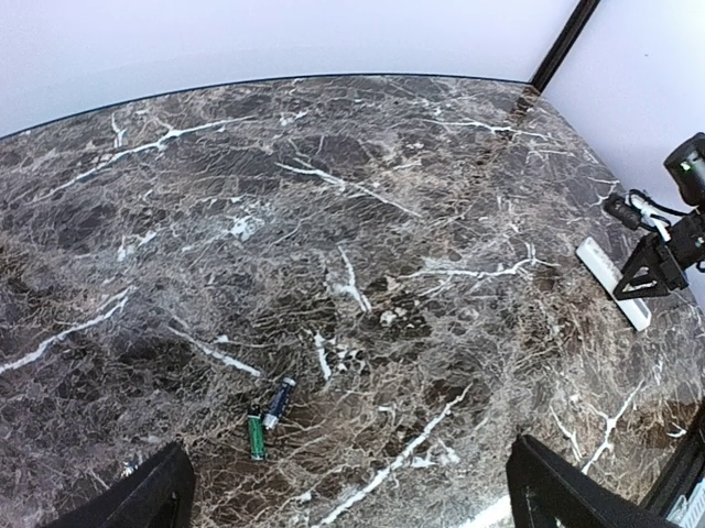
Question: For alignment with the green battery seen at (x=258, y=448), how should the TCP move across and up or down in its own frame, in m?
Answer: It's 0.06 m to the left and 0.13 m down.

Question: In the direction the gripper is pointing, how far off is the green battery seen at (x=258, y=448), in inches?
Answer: Approx. 4 in.

